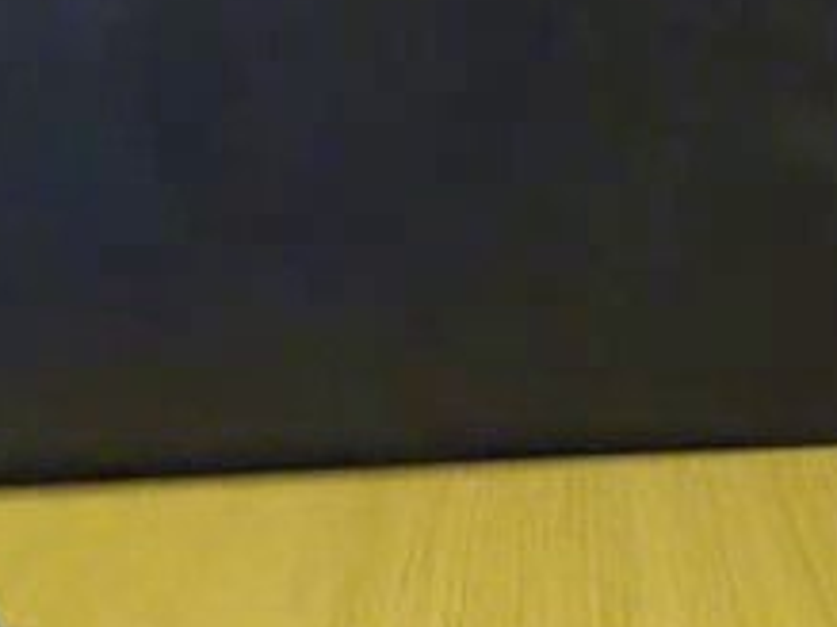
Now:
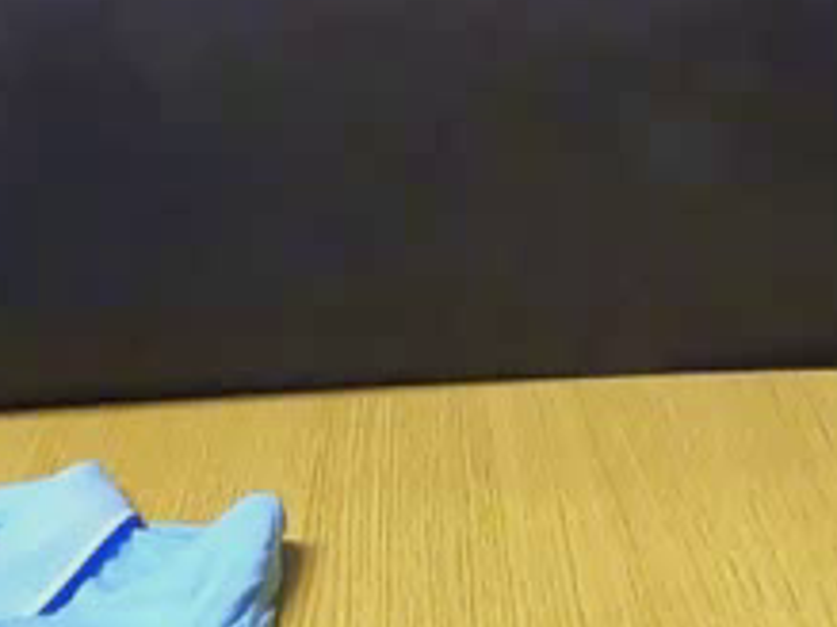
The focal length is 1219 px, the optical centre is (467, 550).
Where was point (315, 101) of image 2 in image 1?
out of view
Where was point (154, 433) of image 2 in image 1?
[101, 536]
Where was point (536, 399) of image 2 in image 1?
[707, 478]
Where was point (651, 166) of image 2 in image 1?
out of view
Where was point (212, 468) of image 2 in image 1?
[174, 599]
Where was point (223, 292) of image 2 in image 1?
[197, 307]
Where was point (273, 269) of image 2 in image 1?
[273, 268]
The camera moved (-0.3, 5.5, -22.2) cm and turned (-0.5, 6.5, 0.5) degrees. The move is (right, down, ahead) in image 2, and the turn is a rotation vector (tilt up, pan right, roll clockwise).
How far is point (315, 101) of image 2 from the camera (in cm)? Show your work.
In image 1: out of view, so can't triangulate
Depth by eye ≈ 49.4 cm
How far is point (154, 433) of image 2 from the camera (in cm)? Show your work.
In image 1: (101, 536)
Lens distortion: too large to triangulate
Depth by eye ≈ 57.0 cm
